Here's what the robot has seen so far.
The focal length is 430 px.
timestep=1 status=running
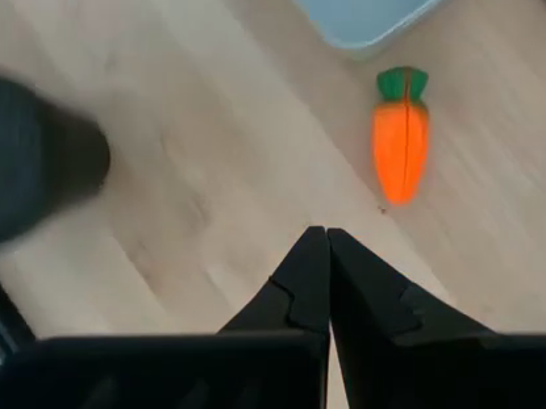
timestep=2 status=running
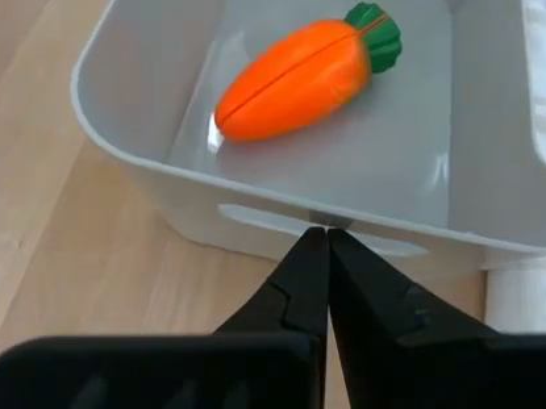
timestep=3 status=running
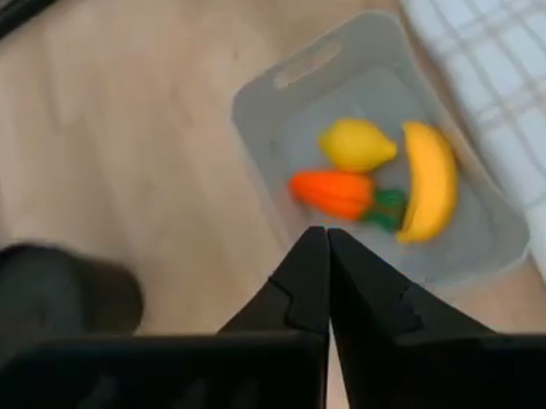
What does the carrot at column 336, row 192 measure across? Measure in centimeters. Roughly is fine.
3 cm
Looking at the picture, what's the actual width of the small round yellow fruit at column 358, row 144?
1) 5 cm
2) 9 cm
1) 5 cm
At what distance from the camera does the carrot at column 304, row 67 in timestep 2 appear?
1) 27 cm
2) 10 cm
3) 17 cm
3) 17 cm
